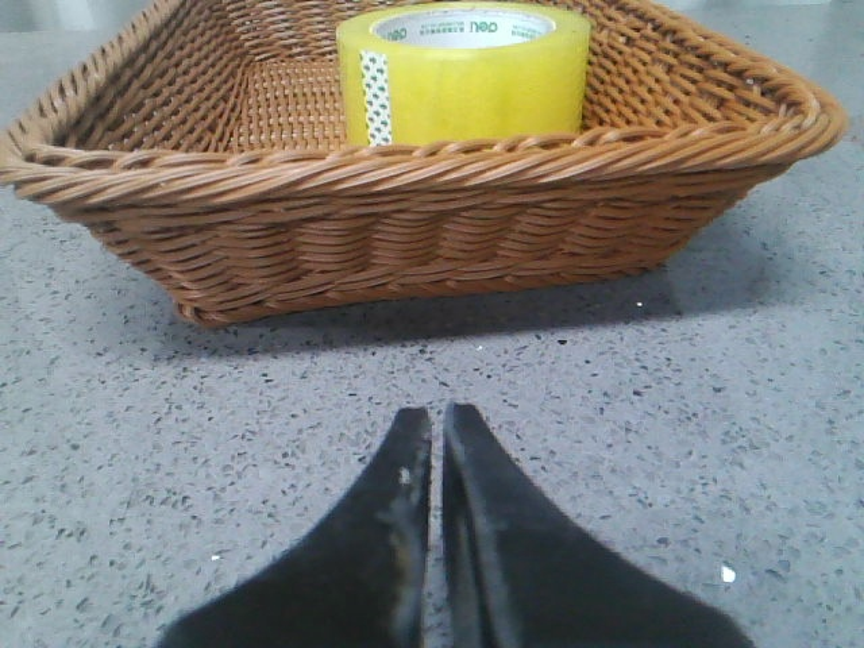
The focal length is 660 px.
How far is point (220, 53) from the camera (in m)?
0.378
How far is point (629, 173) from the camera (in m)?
0.174
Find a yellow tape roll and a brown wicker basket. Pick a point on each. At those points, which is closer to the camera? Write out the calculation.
Yellow tape roll: at (436, 70), depth: about 25.0 cm
Brown wicker basket: at (439, 212), depth: about 18.4 cm
Comparison: 18.4 < 25.0
Closer: brown wicker basket
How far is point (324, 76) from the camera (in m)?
0.401
